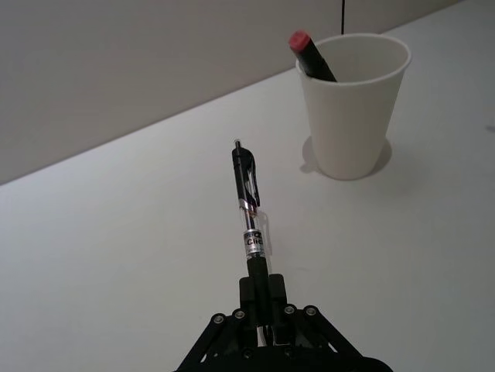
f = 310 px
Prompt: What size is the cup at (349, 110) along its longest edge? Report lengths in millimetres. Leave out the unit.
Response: 130

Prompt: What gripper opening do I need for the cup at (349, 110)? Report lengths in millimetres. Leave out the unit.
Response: 81

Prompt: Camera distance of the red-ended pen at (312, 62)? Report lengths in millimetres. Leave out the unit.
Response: 242

